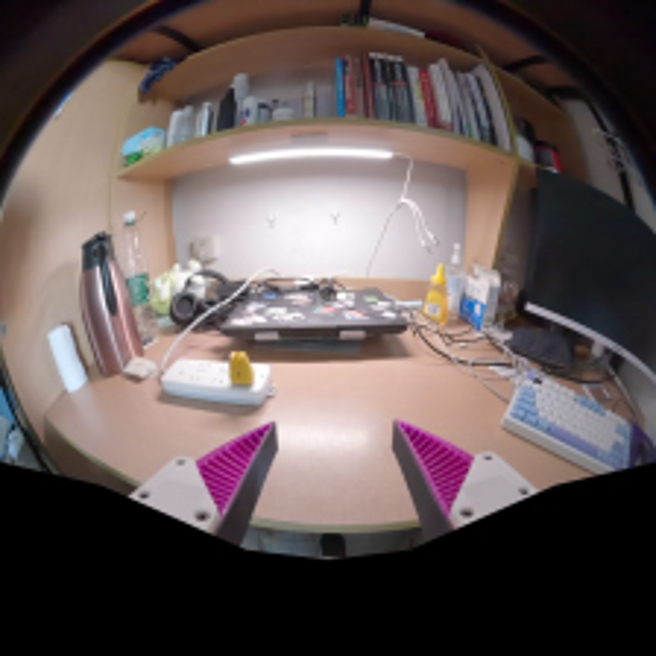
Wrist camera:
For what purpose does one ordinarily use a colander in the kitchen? Draining water from food
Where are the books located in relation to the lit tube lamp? The books stand on the shelf above the lamp.
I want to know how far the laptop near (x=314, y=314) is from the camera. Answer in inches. about 19.8 in
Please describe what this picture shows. The picture shows a cluttered desk with electronic equipment, bottles and cables beneath a lit shelf, viewed through a wide-angle lens with two gripper fingers in the foreground.
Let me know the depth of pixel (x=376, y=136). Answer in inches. about 17.2 in
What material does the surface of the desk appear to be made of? Wood or wood-effect laminate
